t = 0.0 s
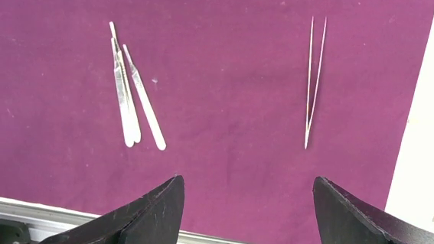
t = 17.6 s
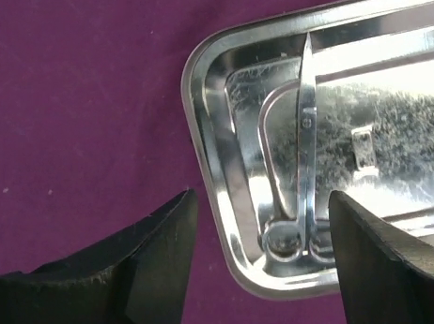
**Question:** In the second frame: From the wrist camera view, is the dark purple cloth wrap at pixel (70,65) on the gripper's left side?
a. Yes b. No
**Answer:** a. Yes

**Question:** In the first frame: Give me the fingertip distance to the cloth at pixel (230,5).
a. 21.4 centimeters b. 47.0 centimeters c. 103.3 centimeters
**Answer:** a. 21.4 centimeters

